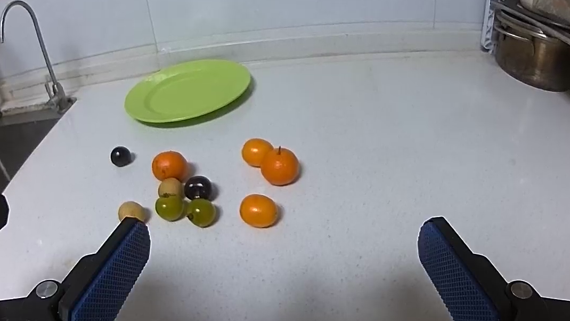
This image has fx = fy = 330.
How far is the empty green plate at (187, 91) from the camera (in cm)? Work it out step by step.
Actual size ≈ 21.8 cm
Edge pixels: (124, 109), (250, 74)
Size in the image = √((250 − 124)² + (109 − 74)²) = 131 px
Distance from the camera = focal length × actual size / size in the image = 330 × 21.8 / 131 = 54.9 cm
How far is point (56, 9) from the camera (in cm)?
56.6
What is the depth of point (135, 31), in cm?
61.5
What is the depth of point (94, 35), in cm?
61.0
